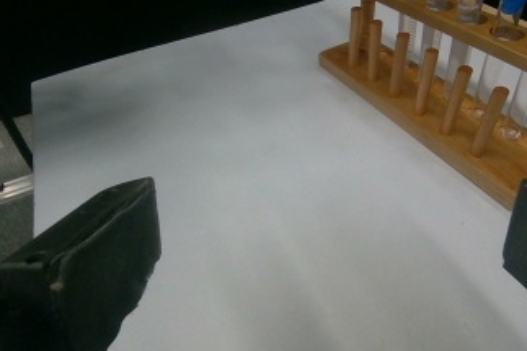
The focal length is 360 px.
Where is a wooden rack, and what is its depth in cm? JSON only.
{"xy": [495, 160], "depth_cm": 25.9}
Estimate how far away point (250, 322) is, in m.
0.205
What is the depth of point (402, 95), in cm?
31.8
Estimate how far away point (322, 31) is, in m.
0.445
